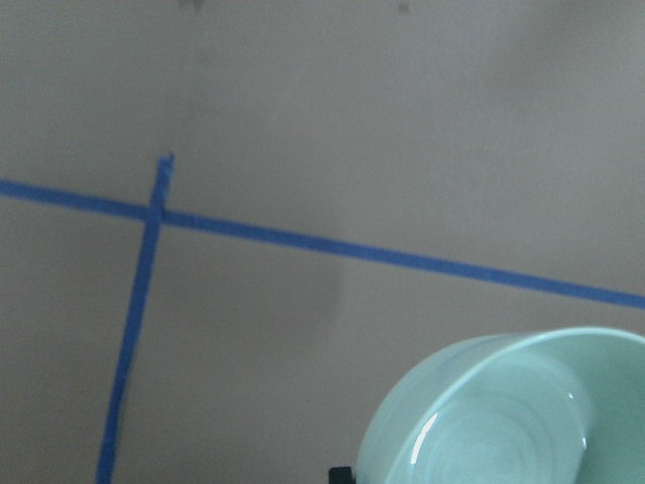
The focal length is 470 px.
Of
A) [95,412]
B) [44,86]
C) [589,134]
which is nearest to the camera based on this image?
[95,412]

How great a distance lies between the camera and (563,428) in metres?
0.193

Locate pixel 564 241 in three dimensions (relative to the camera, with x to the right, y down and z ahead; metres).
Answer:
(0.179, -0.002, 0.346)

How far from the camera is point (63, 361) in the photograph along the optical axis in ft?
0.932

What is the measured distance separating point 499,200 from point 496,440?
0.646 feet

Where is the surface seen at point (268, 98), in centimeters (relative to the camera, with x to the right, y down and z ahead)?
(-3.8, -10.3, 32.8)

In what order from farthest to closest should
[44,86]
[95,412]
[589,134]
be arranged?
[589,134], [44,86], [95,412]

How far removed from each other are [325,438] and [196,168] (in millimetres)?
195

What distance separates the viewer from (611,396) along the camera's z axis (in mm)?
185

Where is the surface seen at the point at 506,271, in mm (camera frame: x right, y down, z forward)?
(131, 19, 336)

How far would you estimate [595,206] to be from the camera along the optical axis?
1.164 feet

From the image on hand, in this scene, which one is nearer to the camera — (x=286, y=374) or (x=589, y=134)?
(x=286, y=374)

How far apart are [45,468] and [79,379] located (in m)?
0.053

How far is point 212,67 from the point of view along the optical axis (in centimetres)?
32.5

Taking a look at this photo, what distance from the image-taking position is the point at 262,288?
30.8cm

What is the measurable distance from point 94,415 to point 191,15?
272mm

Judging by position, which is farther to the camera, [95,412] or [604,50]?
[604,50]

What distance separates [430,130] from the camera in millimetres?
343

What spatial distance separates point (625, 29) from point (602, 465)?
35.7 cm

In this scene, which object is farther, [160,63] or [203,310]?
[160,63]

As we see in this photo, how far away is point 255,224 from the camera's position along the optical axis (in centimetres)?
31.3

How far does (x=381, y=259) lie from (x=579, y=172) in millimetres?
172

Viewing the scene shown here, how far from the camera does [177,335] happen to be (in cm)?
29.6
